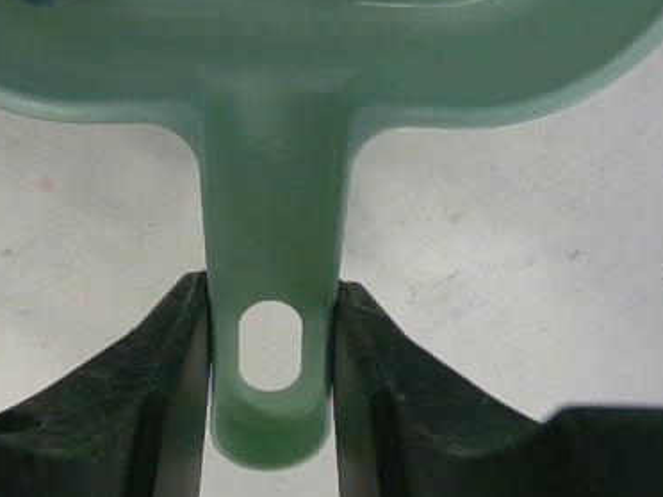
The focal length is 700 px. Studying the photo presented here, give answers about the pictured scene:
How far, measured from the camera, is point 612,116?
0.179 m

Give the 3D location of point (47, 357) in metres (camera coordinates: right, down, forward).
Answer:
(-0.089, 0.034, 0.215)

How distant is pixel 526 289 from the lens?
0.736 ft

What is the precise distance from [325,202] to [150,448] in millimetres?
64

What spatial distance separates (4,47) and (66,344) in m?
0.117

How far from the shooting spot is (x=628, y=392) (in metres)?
0.279

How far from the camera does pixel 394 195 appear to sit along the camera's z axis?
18.7 cm

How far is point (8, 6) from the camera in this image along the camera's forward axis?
0.123 m

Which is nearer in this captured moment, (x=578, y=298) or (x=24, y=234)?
(x=24, y=234)

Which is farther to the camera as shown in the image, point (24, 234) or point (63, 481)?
point (24, 234)

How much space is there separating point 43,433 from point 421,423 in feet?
0.127

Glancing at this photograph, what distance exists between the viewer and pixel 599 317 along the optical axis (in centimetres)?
24.1

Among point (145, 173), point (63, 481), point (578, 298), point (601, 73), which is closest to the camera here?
point (63, 481)

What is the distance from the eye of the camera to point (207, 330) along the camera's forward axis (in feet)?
0.413

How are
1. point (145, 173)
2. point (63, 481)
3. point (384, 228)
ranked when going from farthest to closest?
point (384, 228), point (145, 173), point (63, 481)

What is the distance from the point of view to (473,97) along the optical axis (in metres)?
0.122

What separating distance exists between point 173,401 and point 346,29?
0.084 meters

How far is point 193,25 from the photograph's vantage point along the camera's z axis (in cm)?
13.4

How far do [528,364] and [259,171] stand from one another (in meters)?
0.163

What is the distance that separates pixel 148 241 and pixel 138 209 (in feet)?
0.038

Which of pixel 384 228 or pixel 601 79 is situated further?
pixel 384 228

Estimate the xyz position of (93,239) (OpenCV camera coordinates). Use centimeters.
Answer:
(-6.3, -0.2, 18.3)

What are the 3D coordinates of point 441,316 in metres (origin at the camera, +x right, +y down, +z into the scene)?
(0.035, 0.021, 0.228)
